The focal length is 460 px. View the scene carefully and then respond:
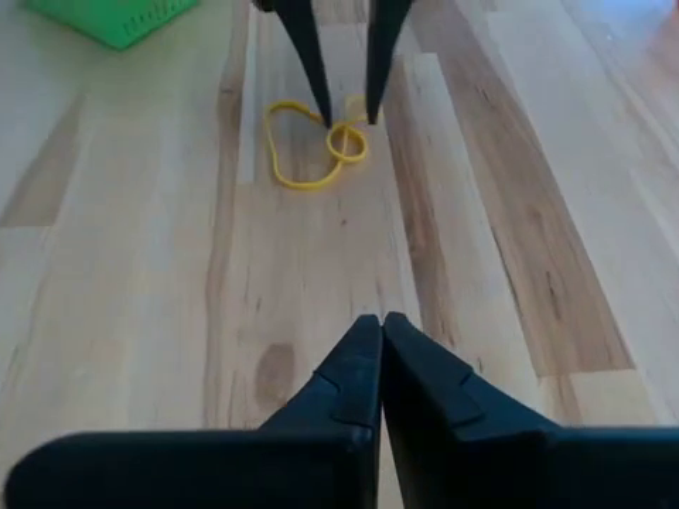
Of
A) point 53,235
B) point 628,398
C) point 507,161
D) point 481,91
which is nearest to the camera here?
point 628,398

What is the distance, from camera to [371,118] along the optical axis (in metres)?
0.26

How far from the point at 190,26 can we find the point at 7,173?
167 millimetres

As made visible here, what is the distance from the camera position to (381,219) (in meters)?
0.24

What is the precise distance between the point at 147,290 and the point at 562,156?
23.5cm

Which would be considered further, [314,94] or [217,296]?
[314,94]

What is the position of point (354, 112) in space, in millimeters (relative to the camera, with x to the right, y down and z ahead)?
(9, -88, 284)

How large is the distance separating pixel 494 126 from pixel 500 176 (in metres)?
0.04

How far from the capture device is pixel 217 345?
7.91 inches

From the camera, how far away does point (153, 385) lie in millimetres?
191

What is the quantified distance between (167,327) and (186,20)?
9.92 inches

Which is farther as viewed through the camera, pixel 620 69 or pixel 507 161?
pixel 620 69

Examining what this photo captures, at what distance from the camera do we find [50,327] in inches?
8.12

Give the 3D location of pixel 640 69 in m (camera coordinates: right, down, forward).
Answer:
(0.202, -0.124, 0.305)

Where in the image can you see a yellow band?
[310, 142]

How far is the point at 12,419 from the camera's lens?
0.604 ft

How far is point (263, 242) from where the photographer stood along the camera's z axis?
231 millimetres

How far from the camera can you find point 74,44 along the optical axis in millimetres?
327
